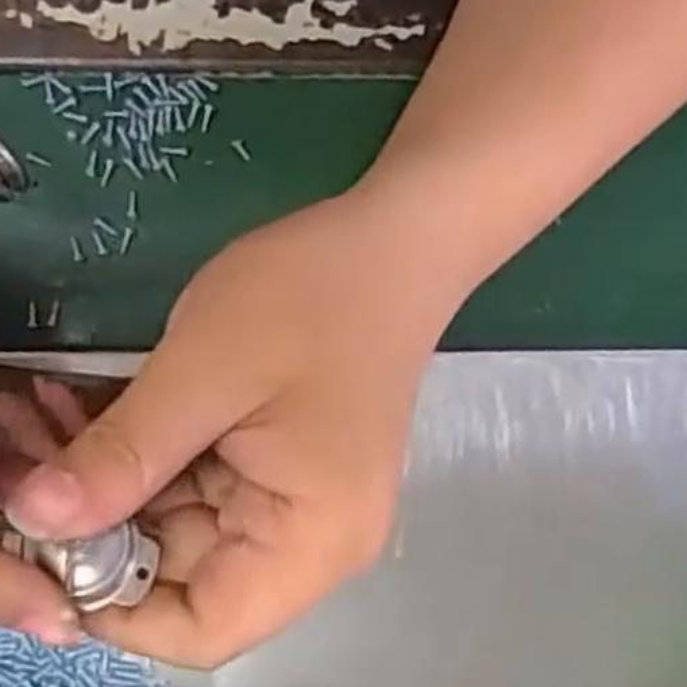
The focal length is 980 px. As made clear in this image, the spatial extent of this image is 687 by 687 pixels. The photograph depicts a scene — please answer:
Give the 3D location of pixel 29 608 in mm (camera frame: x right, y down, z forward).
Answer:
(-65, 55, 198)

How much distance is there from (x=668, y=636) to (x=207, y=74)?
25.6cm

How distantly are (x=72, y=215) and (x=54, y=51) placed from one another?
0.197ft

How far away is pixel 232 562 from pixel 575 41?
18.2 centimetres

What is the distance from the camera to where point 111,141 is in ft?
1.142

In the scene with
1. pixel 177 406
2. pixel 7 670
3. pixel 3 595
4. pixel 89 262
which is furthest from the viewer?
pixel 89 262

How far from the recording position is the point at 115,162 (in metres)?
0.348

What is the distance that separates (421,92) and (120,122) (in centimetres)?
11.0

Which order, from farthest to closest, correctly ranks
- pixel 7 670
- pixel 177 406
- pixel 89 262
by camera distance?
pixel 89 262, pixel 7 670, pixel 177 406

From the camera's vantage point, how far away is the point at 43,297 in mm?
344

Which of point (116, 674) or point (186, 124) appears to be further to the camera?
point (186, 124)

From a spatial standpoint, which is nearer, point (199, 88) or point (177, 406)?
point (177, 406)

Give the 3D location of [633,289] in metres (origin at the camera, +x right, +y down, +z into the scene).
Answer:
(0.105, -0.020, 0.379)

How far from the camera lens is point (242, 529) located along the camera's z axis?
22.1 centimetres

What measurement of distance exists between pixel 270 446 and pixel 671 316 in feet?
0.690

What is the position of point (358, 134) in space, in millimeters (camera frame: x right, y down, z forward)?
(4, -77, 365)

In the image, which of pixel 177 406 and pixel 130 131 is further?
pixel 130 131

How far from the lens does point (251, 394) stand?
0.219m

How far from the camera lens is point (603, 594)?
1.159 feet

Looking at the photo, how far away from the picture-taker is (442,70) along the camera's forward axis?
319 mm

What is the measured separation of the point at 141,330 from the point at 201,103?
8.6cm

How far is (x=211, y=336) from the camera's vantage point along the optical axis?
221 mm

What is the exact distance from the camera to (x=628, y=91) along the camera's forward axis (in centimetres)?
29.8
